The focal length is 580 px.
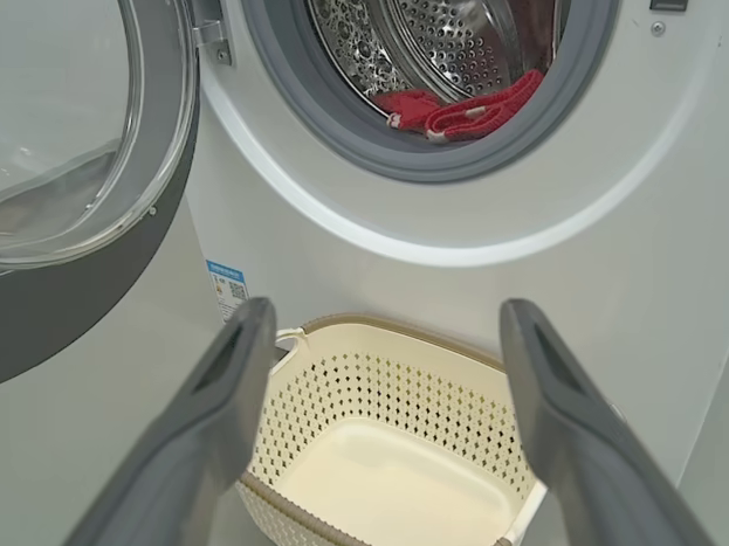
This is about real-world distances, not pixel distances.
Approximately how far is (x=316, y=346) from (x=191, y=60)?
295mm

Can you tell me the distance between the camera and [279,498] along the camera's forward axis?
428 millimetres

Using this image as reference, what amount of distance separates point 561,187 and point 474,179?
7.1 cm

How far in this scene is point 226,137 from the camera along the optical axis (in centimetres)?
56.9

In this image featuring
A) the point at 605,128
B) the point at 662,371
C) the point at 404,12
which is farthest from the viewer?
the point at 404,12

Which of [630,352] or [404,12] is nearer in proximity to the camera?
[630,352]

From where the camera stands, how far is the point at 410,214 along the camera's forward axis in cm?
52.7

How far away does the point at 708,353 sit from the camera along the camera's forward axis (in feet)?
1.413

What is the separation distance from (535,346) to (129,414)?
26.83 inches

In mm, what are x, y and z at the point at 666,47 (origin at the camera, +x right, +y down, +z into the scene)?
(187, -140, 352)

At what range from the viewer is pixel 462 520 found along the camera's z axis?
0.542m

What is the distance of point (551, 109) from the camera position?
40.6 centimetres

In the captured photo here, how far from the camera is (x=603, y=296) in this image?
0.449m

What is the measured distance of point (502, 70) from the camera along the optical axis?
75.6 centimetres

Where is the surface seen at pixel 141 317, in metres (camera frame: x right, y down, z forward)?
(-0.325, 0.064, 0.840)

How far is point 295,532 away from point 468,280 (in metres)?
0.248

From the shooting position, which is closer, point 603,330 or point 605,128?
point 605,128

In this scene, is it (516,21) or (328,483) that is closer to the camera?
(328,483)

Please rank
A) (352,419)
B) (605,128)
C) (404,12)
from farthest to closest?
(404,12)
(352,419)
(605,128)

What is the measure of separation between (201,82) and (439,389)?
1.245ft

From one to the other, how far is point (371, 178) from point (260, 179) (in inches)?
4.70

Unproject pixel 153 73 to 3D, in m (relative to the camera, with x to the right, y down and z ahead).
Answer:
(-0.177, -0.168, 0.478)

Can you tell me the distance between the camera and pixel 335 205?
1.862ft
